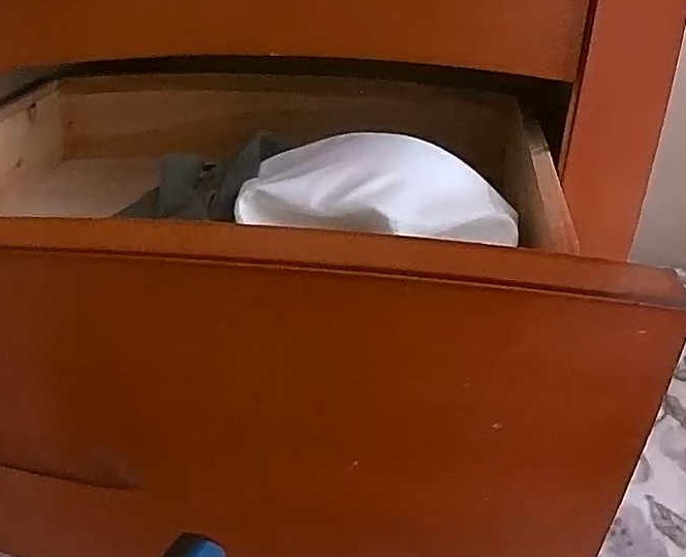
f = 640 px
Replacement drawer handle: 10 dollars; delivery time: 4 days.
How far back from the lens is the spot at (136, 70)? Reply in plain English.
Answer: The depth is 44.8 centimetres.
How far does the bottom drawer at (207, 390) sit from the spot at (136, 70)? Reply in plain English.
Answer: Around 36.6 centimetres, point to point.
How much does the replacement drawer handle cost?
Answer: The replacement drawer handle costs 10 dollars.
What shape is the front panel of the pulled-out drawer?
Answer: The front panel is roughly rectangular.
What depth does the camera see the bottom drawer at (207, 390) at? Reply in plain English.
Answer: Around 15.8 centimetres.
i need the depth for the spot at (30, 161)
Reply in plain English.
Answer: Roughly 42.8 centimetres.
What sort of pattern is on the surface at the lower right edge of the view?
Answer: Grey leaf-like print on white
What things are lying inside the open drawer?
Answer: A smooth white item and dark grey fabric
